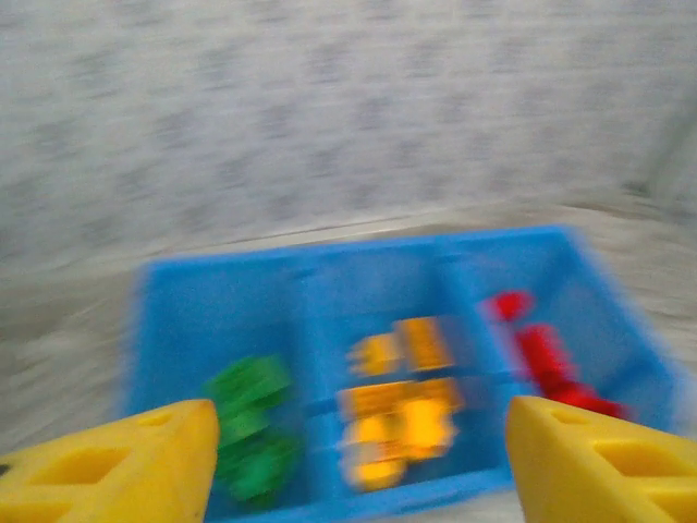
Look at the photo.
Q: How far should I advance the hand so its fingertips are level with the tray @ <218, 283>?
A: About 12.2in.
Q: what sideways move puts the gripper in line with the tray @ <218, 283>?
A: Left: 5.6in.
